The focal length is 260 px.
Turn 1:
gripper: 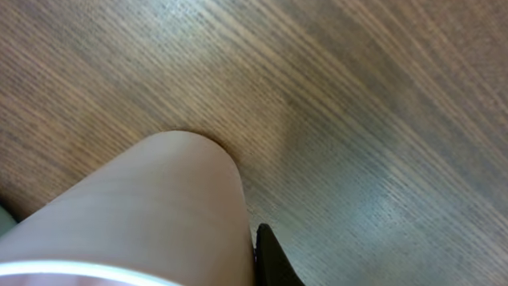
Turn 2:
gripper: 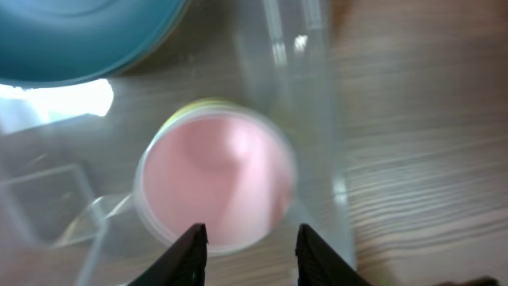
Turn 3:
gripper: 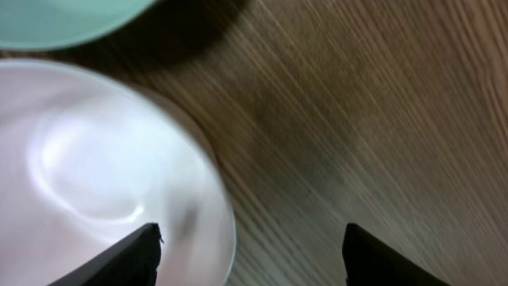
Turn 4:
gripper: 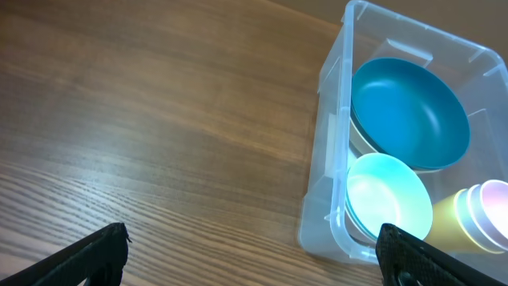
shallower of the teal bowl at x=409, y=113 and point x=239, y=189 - Point x=239, y=189
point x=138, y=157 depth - 35.2 cm
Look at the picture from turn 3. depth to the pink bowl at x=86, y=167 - 13.7 cm
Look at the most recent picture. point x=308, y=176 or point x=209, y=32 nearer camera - Point x=308, y=176
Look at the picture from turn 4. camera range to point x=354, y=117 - 38.0 cm
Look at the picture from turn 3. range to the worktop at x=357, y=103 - 12.7 cm
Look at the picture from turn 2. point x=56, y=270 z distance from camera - 26.0 cm
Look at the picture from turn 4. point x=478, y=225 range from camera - 28.7 cm
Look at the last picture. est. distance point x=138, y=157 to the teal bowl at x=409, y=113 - 45.3 cm
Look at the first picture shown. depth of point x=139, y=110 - 12.3 cm
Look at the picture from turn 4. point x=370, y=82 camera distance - 45.3 cm
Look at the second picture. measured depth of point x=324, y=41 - 24.3 cm
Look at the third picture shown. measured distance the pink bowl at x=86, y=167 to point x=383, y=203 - 16.4 cm
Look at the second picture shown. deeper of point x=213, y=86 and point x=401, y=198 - Point x=401, y=198
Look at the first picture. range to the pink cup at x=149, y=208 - 6.7 cm
